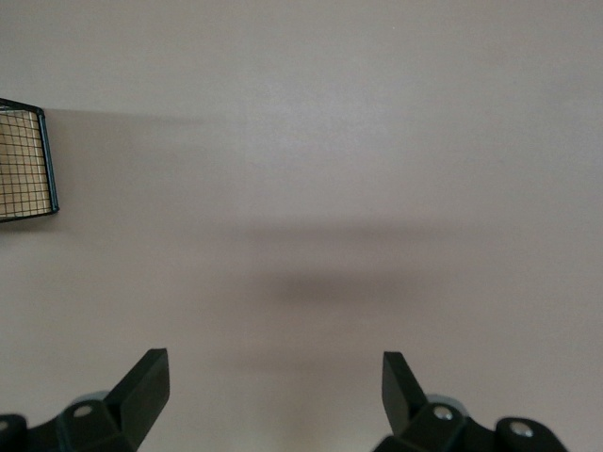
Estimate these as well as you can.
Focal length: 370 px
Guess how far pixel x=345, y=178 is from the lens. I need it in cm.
The depth of pixel x=345, y=178 is 53.4 cm.
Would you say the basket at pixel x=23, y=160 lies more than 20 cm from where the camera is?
yes
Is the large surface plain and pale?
Yes, the large surface is plain and pale.
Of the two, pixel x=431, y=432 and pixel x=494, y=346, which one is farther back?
Between pixel x=431, y=432 and pixel x=494, y=346, the one lying at greater depth is pixel x=494, y=346.
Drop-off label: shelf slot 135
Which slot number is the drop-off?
The drop-off is shelf slot 135.
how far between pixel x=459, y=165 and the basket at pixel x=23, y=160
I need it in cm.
Taking depth into account, pixel x=459, y=165 and the basket at pixel x=23, y=160 are 61.9 cm apart.
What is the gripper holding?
The gripper isn't holding anything.
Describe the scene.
Two black gripper fingers reach in from the bottom of the view over a plain, pale surface. Part of a dark wire-mesh container with a tan interior shows at the left edge. Soft shadows fall across the otherwise empty middle.
